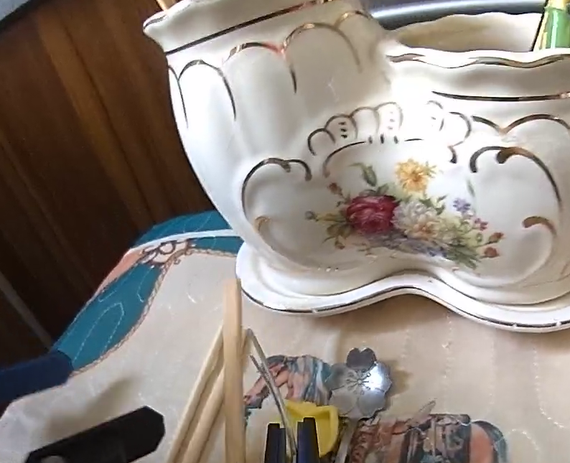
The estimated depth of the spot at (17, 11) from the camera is fifteen inches.
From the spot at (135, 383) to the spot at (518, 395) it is seven inches.
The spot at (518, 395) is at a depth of six inches.
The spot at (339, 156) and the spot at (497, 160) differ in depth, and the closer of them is the spot at (497, 160).
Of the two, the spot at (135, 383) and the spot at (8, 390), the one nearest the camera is the spot at (8, 390).
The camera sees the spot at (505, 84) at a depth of four inches.
